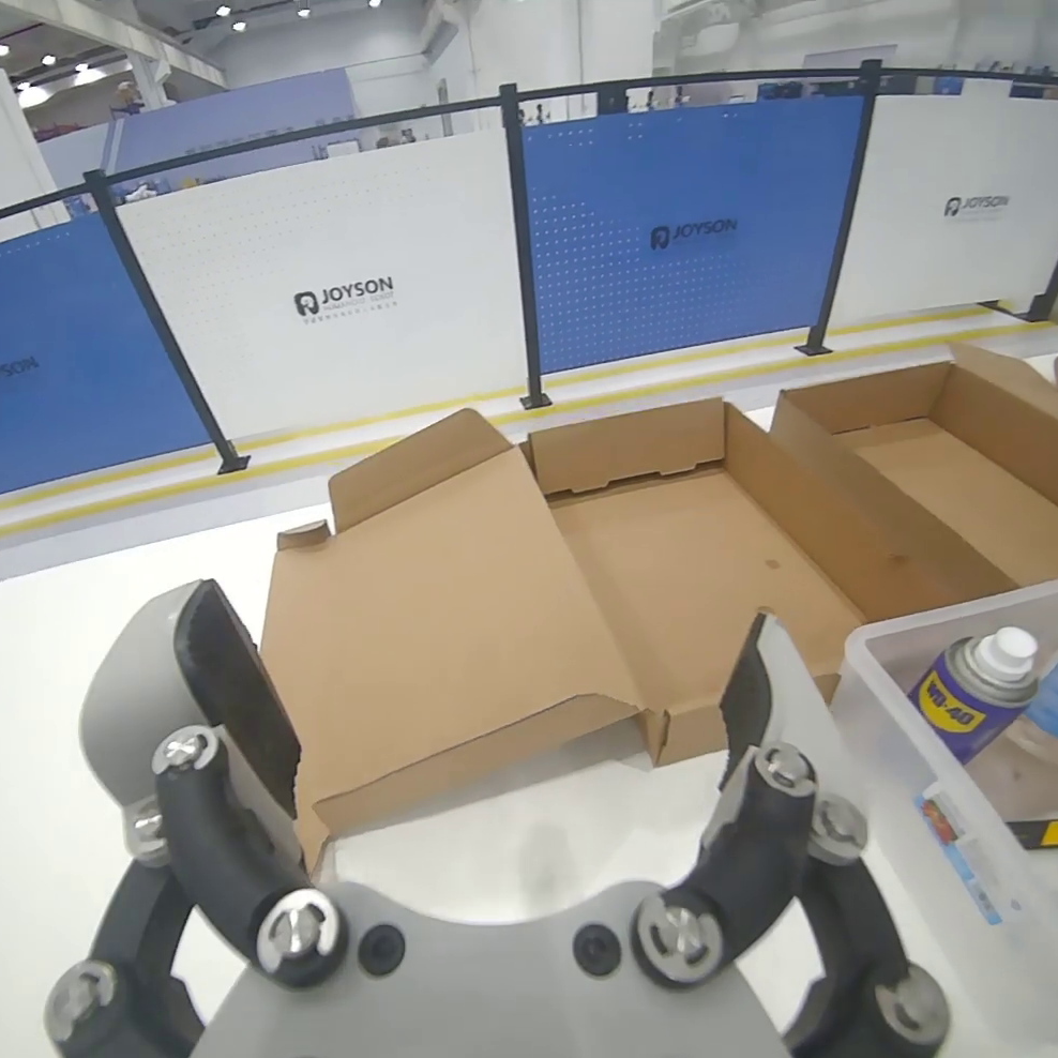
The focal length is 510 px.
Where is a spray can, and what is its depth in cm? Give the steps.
Pixel: (982, 681)
Edges: (948, 647), (1014, 719)
Size in the image = √((1014 - 948)² + (719 - 647)²) = 98 px
True size ≈ 4.4 cm
Distance from the camera = focal length × true size / size in the image = 510 × 4.4 / 98 = 22.9 cm
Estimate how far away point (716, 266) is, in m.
2.210
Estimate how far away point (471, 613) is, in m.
0.378
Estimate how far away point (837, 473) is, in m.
0.451
